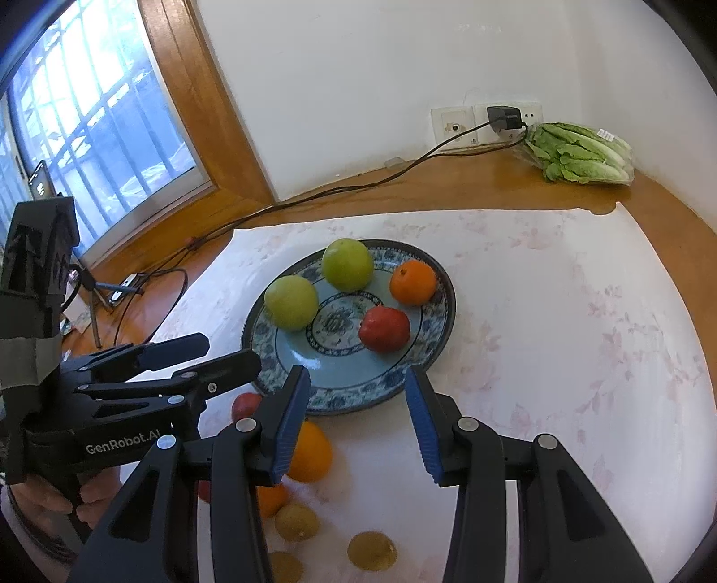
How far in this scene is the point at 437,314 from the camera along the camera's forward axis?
194 mm

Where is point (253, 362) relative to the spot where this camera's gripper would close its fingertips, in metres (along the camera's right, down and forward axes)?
(-0.061, -0.002, 0.017)

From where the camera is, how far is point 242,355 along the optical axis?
140mm

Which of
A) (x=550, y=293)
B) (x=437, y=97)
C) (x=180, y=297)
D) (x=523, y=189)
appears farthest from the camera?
(x=437, y=97)

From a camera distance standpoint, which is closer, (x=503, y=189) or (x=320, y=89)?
(x=503, y=189)

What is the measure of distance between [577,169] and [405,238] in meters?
0.308

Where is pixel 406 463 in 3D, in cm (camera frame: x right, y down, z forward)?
(2.7, 9.4, 13.9)

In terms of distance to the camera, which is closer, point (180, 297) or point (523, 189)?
point (523, 189)

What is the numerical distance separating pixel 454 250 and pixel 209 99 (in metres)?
0.465

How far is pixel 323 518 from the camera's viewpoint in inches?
4.88

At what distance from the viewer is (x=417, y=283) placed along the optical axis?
19.4 centimetres

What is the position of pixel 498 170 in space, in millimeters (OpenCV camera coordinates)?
(224, -212, 370)

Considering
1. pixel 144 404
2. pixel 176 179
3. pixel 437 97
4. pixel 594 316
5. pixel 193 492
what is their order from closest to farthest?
1. pixel 193 492
2. pixel 144 404
3. pixel 594 316
4. pixel 437 97
5. pixel 176 179

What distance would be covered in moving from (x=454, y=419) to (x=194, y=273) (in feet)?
1.507

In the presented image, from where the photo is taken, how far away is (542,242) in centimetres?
22.6

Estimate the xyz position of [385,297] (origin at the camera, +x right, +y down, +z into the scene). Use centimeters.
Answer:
(2.1, -0.4, 22.9)

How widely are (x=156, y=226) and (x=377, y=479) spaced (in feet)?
2.052

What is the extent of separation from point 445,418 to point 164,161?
2.972 feet

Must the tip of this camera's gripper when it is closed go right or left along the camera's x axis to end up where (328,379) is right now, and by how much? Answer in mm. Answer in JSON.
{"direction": "left", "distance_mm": 23}

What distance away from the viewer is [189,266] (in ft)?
1.438

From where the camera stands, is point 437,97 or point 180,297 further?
point 437,97

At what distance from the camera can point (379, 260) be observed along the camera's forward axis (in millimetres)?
259

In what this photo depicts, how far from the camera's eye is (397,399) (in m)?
0.170

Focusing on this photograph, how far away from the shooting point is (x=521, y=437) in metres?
0.126

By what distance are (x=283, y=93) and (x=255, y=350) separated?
42.6 cm

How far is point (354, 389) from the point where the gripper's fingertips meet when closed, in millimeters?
51

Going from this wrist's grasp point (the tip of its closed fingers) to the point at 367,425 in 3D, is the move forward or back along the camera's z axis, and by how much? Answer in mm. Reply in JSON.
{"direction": "forward", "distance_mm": 33}
